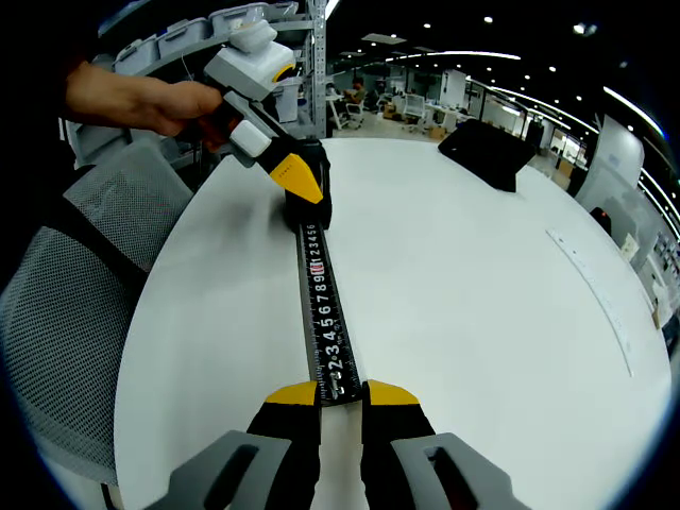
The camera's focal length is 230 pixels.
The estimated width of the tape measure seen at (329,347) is 2.4 cm.
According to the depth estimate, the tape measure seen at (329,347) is 12.2 cm from the camera.
